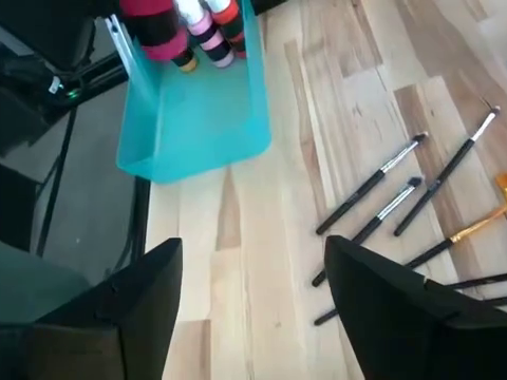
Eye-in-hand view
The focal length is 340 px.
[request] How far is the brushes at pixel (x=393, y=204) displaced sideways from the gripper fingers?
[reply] 5.3 inches right
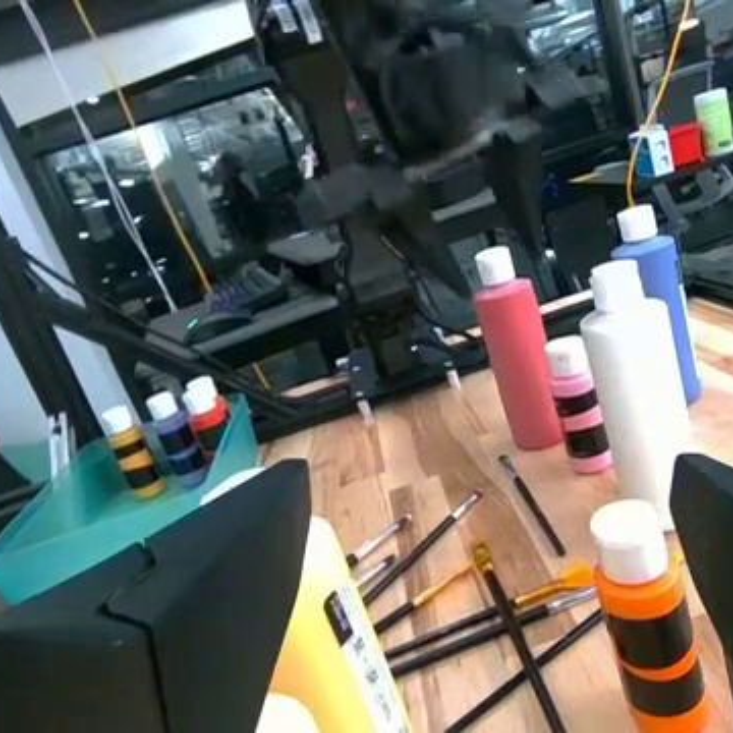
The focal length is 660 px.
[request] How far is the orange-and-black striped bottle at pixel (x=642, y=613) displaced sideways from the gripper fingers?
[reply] 2.6 inches right
